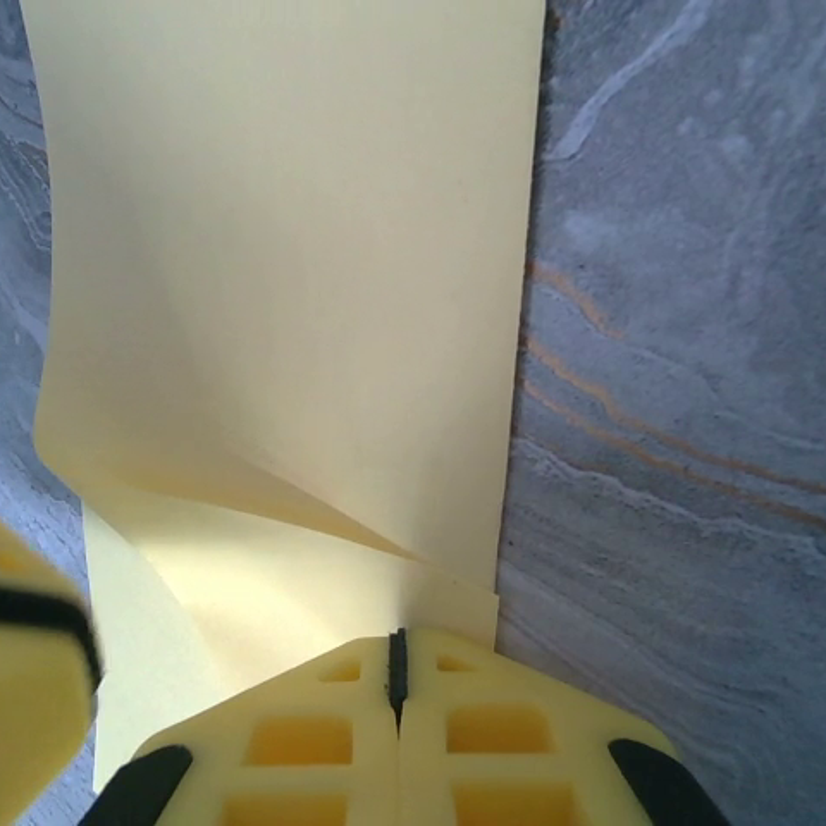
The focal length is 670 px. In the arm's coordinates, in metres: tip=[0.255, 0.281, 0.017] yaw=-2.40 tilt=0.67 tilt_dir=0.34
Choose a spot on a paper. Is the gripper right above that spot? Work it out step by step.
Paper: pixel (289, 181)
Going straight down, the gripper lands at: (411, 656)
Gap right in the image ~ -0.017 m
Gap up in the image ~ 0.066 m
Image right, in the arm's axes = (cos(yaw), sin(yaw)) = (cos(-2.40), sin(-2.40)) = (-0.737, -0.675)
Image up, in the arm's axes = (-sin(yaw), cos(yaw)) = (0.675, -0.737)
Move = gap right * image right + gap up * image up = -0.017 * (-0.737, -0.675) + 0.066 * (0.675, -0.737) = (0.057, -0.037) m
Target = tip + move = (0.255, 0.281) + (0.057, -0.037) = (0.312, 0.244) m
Distance to move = sqrt(0.057**2 + (-0.037)**2) = 0.068 m
Lined up (within 0.02 m)? 0.068 >= 0.02, so no
